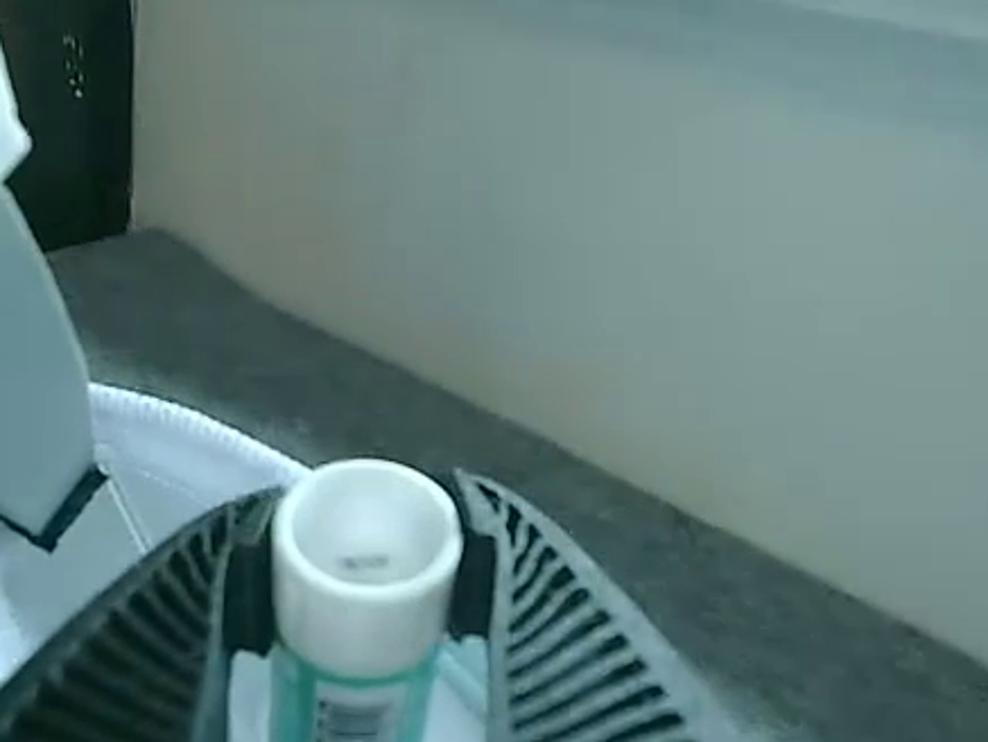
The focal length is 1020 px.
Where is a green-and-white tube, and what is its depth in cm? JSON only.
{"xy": [367, 532], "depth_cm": 11.1}
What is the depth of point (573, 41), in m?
0.49
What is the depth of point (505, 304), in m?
0.56
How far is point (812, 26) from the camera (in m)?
0.42
